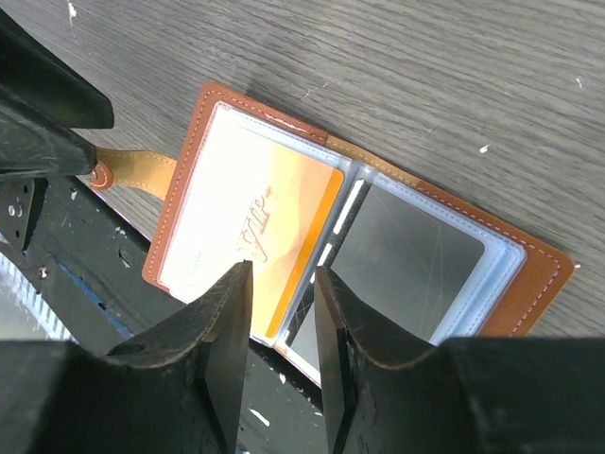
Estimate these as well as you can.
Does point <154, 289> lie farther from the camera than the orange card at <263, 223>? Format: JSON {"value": true}
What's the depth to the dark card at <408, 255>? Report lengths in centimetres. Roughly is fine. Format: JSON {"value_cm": 15}
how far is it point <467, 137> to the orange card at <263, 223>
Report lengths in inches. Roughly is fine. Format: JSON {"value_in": 3}
